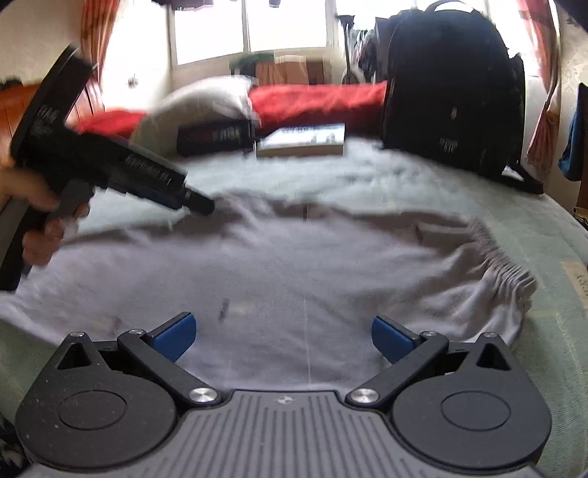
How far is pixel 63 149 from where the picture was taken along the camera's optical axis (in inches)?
4.85

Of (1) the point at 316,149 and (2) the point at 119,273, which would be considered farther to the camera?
(1) the point at 316,149

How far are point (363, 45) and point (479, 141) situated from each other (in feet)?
4.34

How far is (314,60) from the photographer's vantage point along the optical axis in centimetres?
153.5

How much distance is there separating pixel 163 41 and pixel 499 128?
9.430 ft

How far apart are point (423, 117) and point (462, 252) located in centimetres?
46.2

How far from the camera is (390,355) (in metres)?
0.11

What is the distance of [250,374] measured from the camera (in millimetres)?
136

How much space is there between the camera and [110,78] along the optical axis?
4.681 feet

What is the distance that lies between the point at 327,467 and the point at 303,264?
0.17 meters

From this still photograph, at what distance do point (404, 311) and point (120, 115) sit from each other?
54.84 inches

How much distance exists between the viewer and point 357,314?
16.4 cm

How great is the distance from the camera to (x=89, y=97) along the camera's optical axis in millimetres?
1174

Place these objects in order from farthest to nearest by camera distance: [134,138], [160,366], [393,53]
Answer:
[134,138] → [393,53] → [160,366]

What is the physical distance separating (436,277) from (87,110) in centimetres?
188.9

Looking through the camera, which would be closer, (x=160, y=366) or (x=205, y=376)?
(x=160, y=366)

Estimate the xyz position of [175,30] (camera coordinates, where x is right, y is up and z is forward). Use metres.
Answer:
(-1.102, 2.231, 1.900)

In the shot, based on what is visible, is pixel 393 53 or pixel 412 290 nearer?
pixel 412 290

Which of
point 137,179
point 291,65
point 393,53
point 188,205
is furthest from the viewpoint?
point 291,65

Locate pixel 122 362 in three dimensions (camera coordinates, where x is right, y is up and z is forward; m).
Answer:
(-0.056, -0.037, 0.077)

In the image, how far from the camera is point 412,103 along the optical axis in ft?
1.68

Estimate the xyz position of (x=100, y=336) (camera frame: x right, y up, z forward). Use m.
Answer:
(-0.129, -0.058, 0.154)

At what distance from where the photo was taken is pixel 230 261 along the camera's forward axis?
0.22 meters
